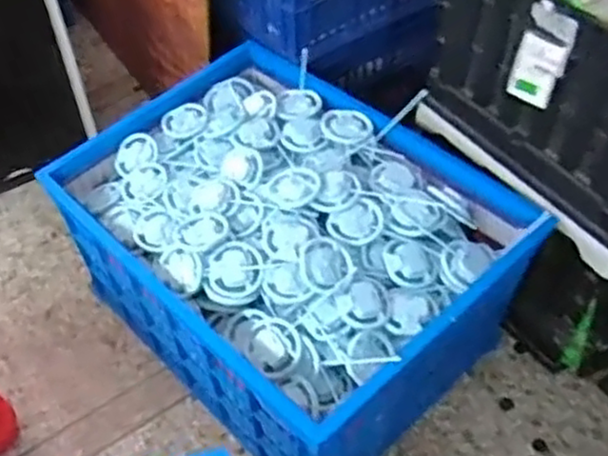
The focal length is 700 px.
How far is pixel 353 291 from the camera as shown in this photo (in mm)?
1265

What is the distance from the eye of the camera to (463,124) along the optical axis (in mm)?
1468

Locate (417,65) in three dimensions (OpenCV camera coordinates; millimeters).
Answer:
(270, -396, 1766)

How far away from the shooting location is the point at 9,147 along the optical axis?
1.95m

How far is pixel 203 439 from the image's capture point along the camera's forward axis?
1500mm

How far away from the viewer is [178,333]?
4.466ft

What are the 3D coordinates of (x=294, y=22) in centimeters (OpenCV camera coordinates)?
(-2.5, -45.7, 158.1)

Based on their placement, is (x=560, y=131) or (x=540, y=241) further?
(x=540, y=241)

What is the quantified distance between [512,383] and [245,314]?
2.179 feet

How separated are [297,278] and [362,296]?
0.395ft

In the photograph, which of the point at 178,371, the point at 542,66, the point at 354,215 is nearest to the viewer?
the point at 542,66

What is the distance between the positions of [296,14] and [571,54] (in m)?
0.62

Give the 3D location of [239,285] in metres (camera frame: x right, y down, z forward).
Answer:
(-0.118, 0.103, 1.259)

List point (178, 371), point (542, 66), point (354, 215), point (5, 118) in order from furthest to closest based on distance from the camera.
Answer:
point (5, 118) → point (178, 371) → point (354, 215) → point (542, 66)

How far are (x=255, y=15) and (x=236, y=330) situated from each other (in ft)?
2.61

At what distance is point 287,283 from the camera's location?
4.186 feet

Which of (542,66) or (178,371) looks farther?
(178,371)

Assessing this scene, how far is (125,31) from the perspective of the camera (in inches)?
85.98

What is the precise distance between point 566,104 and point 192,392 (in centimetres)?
93.6

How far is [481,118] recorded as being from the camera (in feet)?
4.66

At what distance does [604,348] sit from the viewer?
4.948ft

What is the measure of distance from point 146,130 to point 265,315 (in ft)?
1.76

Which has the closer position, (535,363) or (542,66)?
(542,66)
